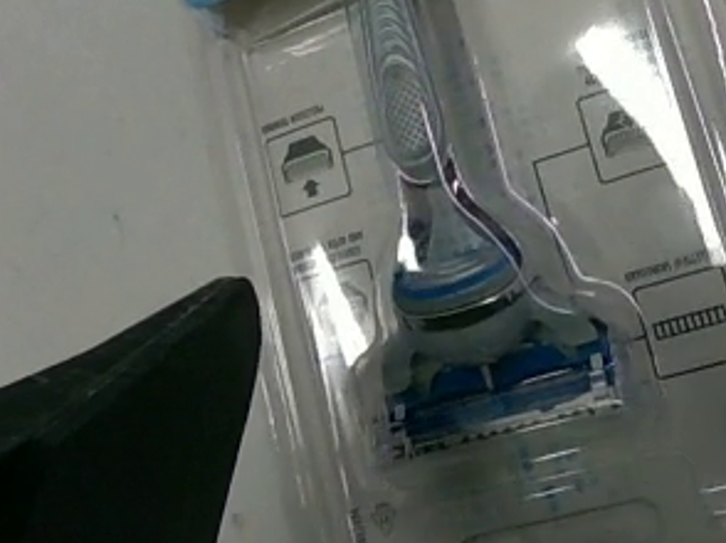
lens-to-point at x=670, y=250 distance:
162 mm
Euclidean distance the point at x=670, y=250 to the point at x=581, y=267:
16 mm
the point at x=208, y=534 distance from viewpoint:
137 mm
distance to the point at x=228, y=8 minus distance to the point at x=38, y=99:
-35 mm
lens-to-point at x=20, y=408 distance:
101 mm
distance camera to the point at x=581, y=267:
169 mm
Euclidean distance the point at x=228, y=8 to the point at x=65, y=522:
116 mm
